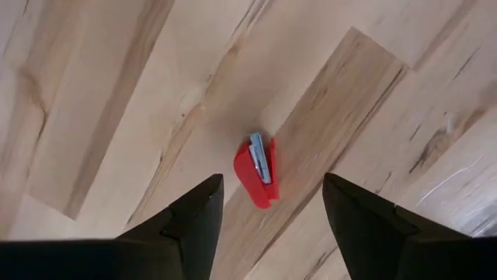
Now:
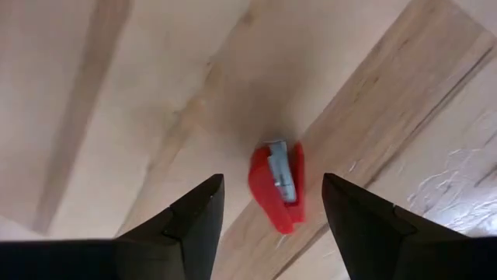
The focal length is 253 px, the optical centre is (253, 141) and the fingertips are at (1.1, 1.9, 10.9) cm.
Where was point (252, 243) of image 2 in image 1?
[240, 224]
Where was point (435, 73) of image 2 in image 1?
[366, 87]
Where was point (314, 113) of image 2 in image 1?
[284, 116]
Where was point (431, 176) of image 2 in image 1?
[375, 165]
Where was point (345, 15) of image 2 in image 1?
[300, 46]
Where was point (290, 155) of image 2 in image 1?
[266, 145]
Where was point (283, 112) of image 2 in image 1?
[261, 114]
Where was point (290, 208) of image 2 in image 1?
[266, 187]
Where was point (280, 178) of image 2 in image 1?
[258, 163]
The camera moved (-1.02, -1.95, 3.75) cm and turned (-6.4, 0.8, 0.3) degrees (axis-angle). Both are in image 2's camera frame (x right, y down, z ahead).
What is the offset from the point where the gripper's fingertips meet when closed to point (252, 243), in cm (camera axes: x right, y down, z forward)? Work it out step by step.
Match in image 1: (240, 224)
Lens distortion: small
With the camera's turn undone = (240, 224) rotated by (6.4, -0.8, -0.3) degrees = (237, 194)
Shift in y = 194 − 243 = -49 px
Pixels from centre = 194 − 141 = 53 px
Depth = (focal length × move down − pixels from centre × move ahead) ÷ shift = (253 × (-1.95) − 53 × 3.75) ÷ (-49) = (-493.35 − 198.75) ÷ (-49) = -692.1 ÷ (-49) = 14.1 cm
Right of the camera = (x − centre x) × depth ÷ focal length = (252 − 253) × 14.1 ÷ 253 = -0.1 cm
Down from the camera = (y − centre y) × depth ÷ focal length = (243 − 141) × 14.1 ÷ 253 = 5.7 cm
From the fingertips = (right, down, depth) − fingertips = (-0.1, 5.7, 14.1) − (1.1, 1.9, 10.9) = (-1.2, 3.8, 3.2) cm
Between the fingers? no
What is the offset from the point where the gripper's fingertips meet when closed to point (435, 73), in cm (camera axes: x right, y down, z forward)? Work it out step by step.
Match in image 1: (366, 87)
Lens distortion: small
With the camera's turn undone = (366, 87) rotated by (6.4, -0.8, -0.3) degrees = (365, 56)
Shift in x = 365 − 435 = -70 px
Pixels from centre = 365 − 253 = 112 px
Depth = (focal length × move right − pixels from centre × move ahead) ÷ shift = (253 × (-1.02) − 112 × 3.75) ÷ (-70) = (-258.06 − 420) ÷ (-70) = -678.06 ÷ (-70) = 9.7 cm
Right of the camera = (x − centre x) × depth ÷ focal length = (435 − 253) × 9.7 ÷ 253 = 7.0 cm
Down from the camera = (y − centre y) × depth ÷ focal length = (73 − 141) × 9.7 ÷ 253 = -2.6 cm
From the fingertips = (right, down, depth) − fingertips = (7.0, -2.6, 9.7) − (1.1, 1.9, 10.9) = (5.9, -4.5, -1.2) cm
Between the fingers? no
